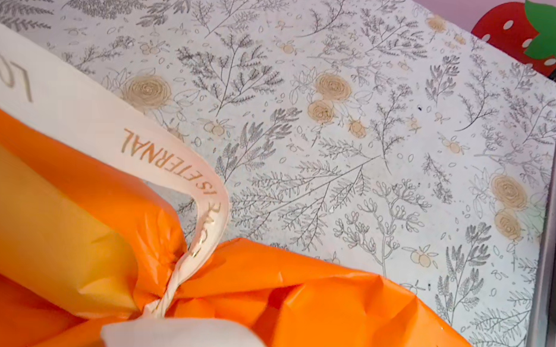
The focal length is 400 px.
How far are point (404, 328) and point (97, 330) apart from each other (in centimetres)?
15.3

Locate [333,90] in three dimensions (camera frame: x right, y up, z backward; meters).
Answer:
(0.059, 0.081, -0.413)

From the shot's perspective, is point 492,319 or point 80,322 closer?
point 80,322

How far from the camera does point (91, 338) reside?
0.644 ft

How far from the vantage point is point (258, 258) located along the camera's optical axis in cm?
21.9

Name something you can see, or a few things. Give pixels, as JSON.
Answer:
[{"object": "cream printed ribbon", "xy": [1, 68]}]

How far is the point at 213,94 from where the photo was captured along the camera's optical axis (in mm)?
375

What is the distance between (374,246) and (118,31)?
306 mm

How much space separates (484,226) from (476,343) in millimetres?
106

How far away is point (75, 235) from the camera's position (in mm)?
162

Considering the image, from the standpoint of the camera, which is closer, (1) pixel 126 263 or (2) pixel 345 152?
(1) pixel 126 263

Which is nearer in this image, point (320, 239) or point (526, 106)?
point (320, 239)

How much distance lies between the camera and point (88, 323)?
204 mm

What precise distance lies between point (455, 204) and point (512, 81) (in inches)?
9.42

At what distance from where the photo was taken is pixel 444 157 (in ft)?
1.285

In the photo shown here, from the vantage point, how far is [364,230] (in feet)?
1.064

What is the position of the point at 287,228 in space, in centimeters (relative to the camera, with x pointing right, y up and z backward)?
(0.8, -4.0, -31.3)

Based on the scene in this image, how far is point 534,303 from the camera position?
31.8 centimetres
